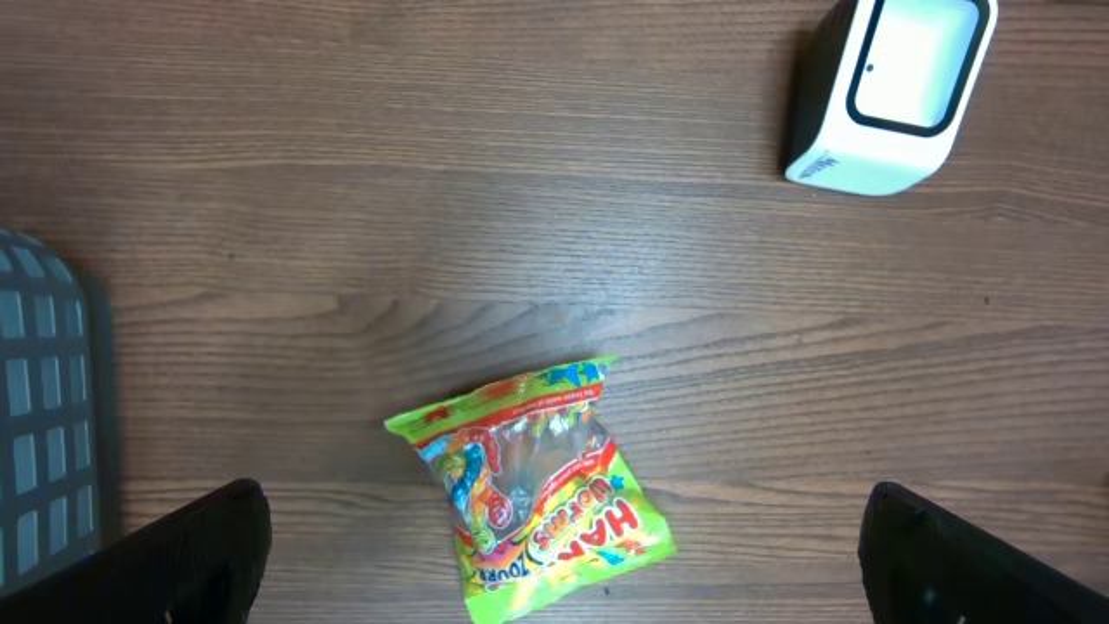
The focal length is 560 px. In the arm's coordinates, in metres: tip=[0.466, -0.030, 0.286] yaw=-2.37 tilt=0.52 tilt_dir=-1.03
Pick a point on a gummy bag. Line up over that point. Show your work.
Gummy bag: pixel (560, 527)
Where the gripper would land: (503, 389)
Gap right in the image ≈ 0.037 m
Gap up in the image ≈ -0.089 m
Image right, in the arm's axes = (cos(yaw), sin(yaw)) = (cos(-2.37), sin(-2.37)) = (-0.717, -0.697)
Image up, in the arm's axes = (-sin(yaw), cos(yaw)) = (0.697, -0.717)
Move = gap right · image right + gap up · image up = 0.037 · (-0.717, -0.697) + (-0.089) · (0.697, -0.717) = (-0.089, 0.038) m
Target = tip + move = (0.466, -0.030) + (-0.089, 0.038) = (0.377, 0.008) m
Distance to move = √((-0.089)² + 0.038²) = 0.097 m
Lined up to begin with (within 0.02 m)? 0.097 ≥ 0.02, so no
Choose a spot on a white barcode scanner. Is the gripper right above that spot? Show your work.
White barcode scanner: pixel (891, 63)
Where the gripper would land: (503, 389)
Gap right in the image ≈ 0.231 m
Gap up in the image ≈ 0.199 m
Image right, in the arm's axes = (cos(yaw), sin(yaw)) = (cos(-2.37), sin(-2.37)) = (-0.717, -0.697)
Image up, in the arm's axes = (-sin(yaw), cos(yaw)) = (0.697, -0.717)
Move = gap right · image right + gap up · image up = 0.231 · (-0.717, -0.697) + 0.199 · (0.697, -0.717) = (-0.027, -0.304) m
Target = tip + move = (0.466, -0.030) + (-0.027, -0.304) = (0.439, -0.334) m
Distance to move = √((-0.027)² + (-0.304)²) = 0.305 m
Lined up (within 0.02 m)? 0.305 ≥ 0.02, so no
